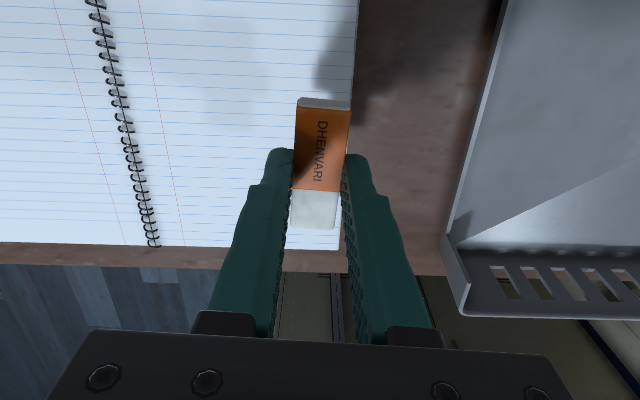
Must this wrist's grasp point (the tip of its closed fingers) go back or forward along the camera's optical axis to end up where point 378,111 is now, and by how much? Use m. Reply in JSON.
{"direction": "forward", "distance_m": 0.065}

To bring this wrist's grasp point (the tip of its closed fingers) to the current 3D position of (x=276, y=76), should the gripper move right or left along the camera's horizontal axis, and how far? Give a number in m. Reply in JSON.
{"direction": "left", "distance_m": 0.025}

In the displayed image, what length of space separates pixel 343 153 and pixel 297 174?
2.3cm

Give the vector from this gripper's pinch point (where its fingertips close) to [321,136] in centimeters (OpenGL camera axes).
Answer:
(0.2, 1.1, 1.7)

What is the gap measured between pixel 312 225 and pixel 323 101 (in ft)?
0.194

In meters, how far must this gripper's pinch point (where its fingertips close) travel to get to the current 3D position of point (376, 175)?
0.098

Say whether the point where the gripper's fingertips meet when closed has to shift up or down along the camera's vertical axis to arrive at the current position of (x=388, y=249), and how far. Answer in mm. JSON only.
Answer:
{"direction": "down", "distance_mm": 30}

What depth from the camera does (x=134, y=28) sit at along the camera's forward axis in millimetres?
204

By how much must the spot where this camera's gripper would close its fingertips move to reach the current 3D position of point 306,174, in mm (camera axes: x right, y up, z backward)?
(-5, -4, 8)

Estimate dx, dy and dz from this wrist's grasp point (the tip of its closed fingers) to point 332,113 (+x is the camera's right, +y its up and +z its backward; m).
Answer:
(0.006, 0.020, 0.022)

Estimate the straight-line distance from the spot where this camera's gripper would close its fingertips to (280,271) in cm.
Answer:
7.7

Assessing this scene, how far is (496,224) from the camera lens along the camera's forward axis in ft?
0.898

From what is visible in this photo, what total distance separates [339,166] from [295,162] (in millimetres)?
19

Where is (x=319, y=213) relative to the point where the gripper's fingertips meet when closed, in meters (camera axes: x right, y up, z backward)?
(0.001, -0.022, -0.003)

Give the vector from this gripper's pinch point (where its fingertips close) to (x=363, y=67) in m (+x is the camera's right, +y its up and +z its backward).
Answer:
(0.028, 0.066, -0.051)

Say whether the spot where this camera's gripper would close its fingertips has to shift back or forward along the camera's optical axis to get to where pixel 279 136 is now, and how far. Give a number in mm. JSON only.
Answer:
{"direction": "forward", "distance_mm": 69}

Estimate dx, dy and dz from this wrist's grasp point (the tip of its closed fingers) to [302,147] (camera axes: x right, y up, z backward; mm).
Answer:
(-6, 7, 15)

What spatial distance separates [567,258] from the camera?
0.942 ft

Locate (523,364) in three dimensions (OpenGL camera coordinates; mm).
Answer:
(35, -29, -62)

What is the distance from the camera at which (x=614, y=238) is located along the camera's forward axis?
281 millimetres
